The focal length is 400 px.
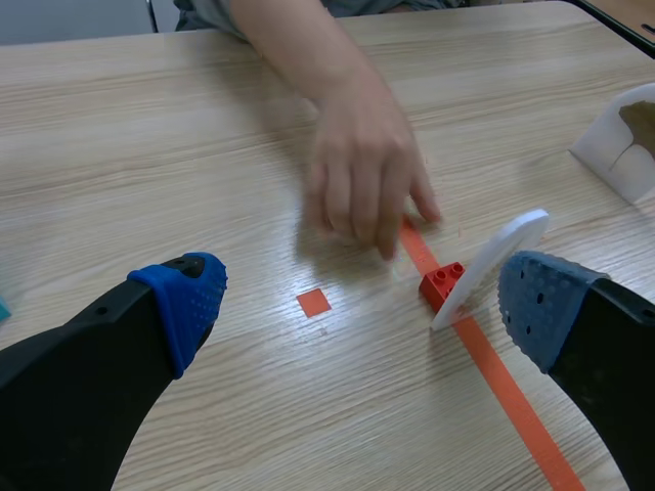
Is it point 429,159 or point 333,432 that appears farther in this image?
point 429,159

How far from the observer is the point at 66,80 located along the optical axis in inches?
15.87

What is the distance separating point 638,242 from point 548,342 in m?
0.37

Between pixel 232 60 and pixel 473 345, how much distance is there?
397 mm

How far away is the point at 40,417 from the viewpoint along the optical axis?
6.3cm

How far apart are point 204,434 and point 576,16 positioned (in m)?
0.80

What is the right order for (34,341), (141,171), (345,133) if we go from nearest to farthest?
1. (34,341)
2. (345,133)
3. (141,171)

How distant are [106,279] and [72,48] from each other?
12.07 inches

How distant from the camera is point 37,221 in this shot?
1.011 feet

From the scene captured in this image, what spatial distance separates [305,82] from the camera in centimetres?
33.2

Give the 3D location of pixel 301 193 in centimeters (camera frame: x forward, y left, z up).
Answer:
(35.8, 2.7, 5.3)

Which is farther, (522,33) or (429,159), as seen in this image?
(522,33)

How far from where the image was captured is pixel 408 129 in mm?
307

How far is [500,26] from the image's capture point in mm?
599

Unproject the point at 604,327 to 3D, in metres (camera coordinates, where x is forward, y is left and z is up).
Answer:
(0.082, -0.056, -0.015)

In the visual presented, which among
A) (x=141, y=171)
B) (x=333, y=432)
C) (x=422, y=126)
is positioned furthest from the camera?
(x=422, y=126)

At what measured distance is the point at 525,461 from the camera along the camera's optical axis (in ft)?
0.84

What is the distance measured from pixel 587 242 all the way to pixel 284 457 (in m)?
0.33

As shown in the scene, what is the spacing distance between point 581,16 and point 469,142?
0.44 meters

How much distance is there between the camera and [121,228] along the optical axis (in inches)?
12.37

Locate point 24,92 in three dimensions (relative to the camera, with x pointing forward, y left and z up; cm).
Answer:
(38.6, 29.8, 15.7)

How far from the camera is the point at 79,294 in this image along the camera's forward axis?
0.28m

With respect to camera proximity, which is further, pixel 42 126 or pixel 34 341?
pixel 42 126
